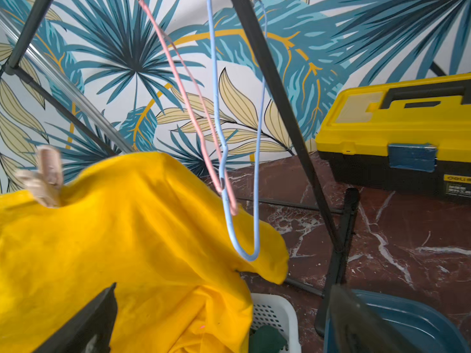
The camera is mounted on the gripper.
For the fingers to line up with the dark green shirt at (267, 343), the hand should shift 8 cm right.
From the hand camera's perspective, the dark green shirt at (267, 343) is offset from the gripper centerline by 34 cm down.
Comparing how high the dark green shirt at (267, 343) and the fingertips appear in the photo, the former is lower.
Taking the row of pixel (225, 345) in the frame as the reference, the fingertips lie above it.
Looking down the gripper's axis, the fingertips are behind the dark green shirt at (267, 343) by 16 cm.
